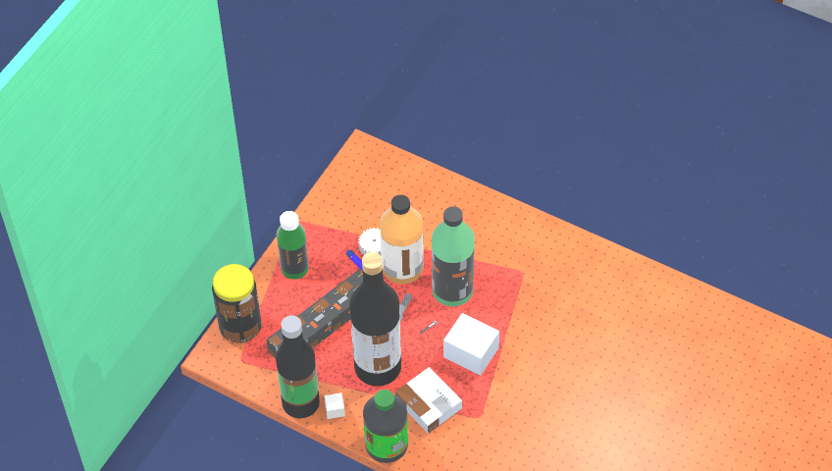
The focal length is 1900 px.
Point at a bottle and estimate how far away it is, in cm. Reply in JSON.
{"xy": [375, 326], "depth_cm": 289.4}
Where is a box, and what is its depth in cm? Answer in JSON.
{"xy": [429, 399], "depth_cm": 299.3}
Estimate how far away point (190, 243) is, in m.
3.610
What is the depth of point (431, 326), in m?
3.099
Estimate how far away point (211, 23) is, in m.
3.302
